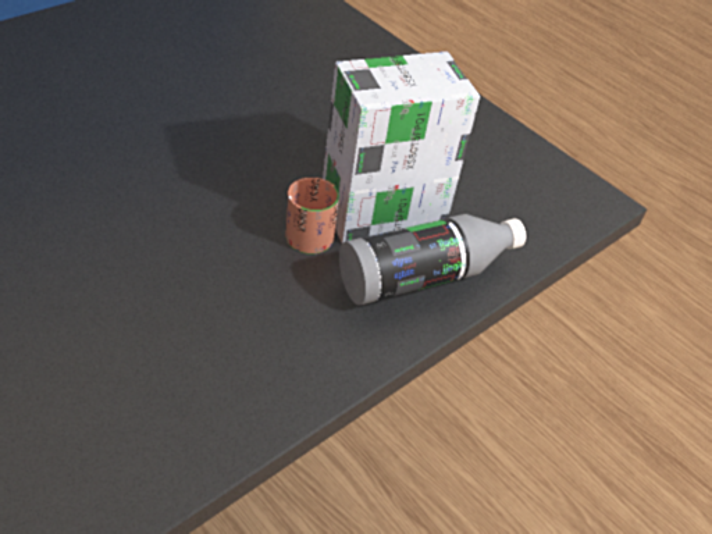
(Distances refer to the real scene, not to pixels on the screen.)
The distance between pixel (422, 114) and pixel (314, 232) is 162 mm.
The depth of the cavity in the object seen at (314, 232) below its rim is 58 mm.
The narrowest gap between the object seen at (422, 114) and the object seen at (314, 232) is 5 mm.
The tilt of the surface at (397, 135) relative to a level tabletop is 90°.
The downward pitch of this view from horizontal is 46°.
